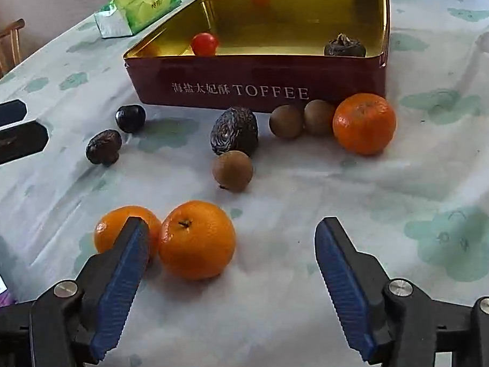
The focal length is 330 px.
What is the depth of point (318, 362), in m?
0.12
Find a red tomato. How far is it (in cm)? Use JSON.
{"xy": [205, 43], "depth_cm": 34.8}
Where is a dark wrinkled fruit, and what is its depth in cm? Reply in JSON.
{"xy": [234, 130], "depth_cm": 21.6}
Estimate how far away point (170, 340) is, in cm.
13.9
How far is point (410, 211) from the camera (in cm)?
16.1
